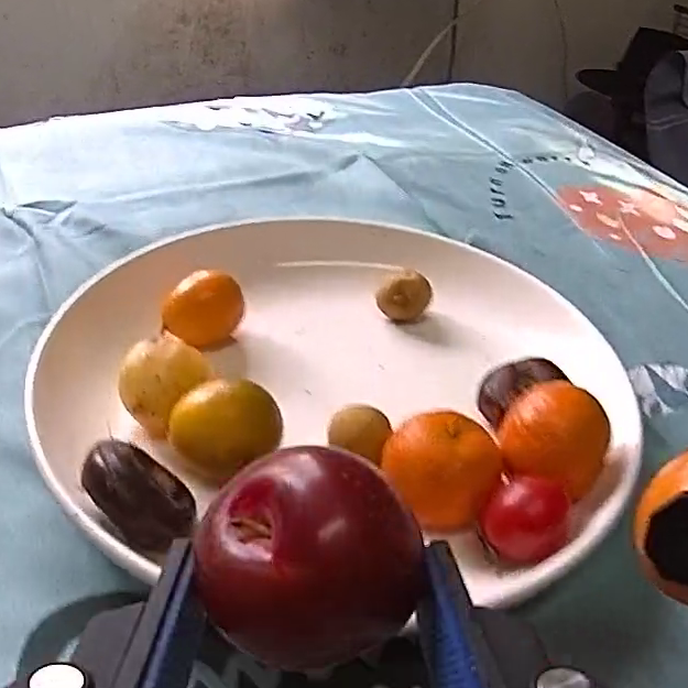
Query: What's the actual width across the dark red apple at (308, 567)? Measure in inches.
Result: 1.4
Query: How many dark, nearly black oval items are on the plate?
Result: There are two dark oval items on the plate.
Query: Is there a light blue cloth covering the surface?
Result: Yes, the surface is covered with a light blue cloth.
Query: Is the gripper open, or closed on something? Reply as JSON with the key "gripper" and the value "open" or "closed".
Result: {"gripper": "closed"}
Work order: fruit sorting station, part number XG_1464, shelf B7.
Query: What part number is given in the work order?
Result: The part number is XG_1464.
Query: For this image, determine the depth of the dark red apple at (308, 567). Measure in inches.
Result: 3.9
